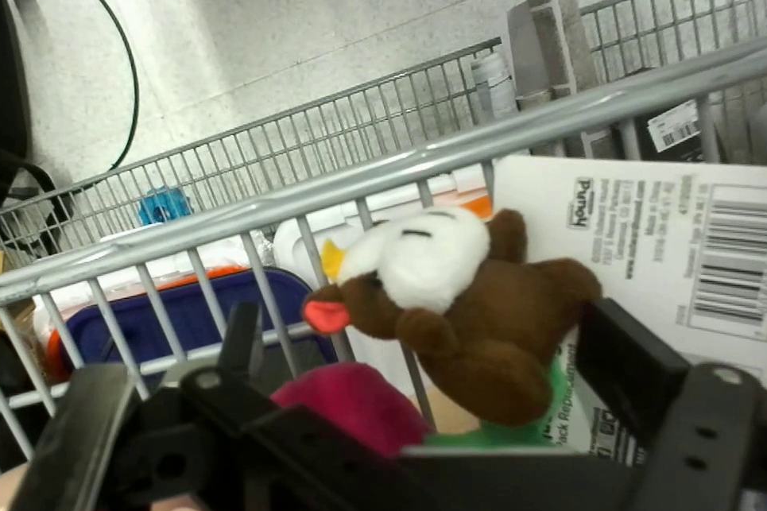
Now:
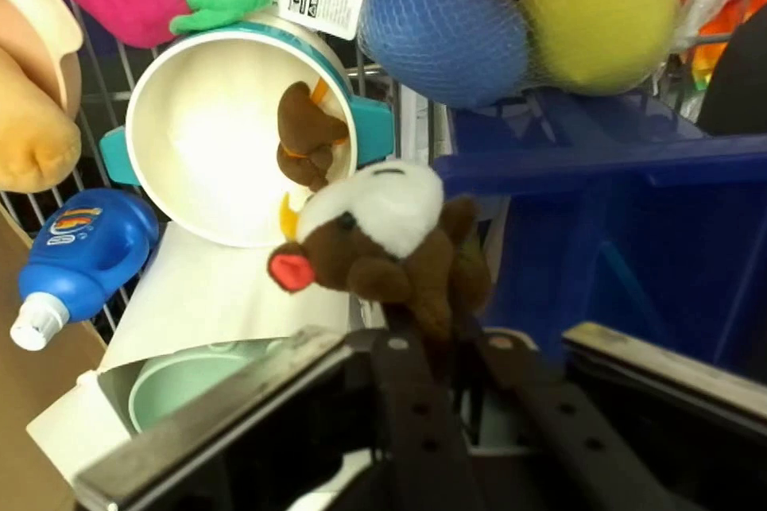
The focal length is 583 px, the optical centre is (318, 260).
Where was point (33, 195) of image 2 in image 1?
out of view
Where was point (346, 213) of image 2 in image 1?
moved
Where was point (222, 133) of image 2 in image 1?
out of view
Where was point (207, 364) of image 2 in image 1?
out of view
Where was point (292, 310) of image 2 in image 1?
out of view
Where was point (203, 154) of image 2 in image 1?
out of view
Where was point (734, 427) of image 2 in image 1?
on the gripper
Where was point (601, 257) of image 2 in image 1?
out of view
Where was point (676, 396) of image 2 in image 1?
on the gripper
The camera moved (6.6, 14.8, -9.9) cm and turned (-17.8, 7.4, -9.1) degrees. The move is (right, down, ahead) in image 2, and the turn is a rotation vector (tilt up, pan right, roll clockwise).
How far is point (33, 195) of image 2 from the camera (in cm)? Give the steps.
Same point in image 1: out of view, so can't triangulate
Estimated depth ≈ 42.5 cm
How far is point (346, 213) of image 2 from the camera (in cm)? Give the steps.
Same point in image 1: it moved, so can't triangulate
Estimated depth ≈ 16.9 cm
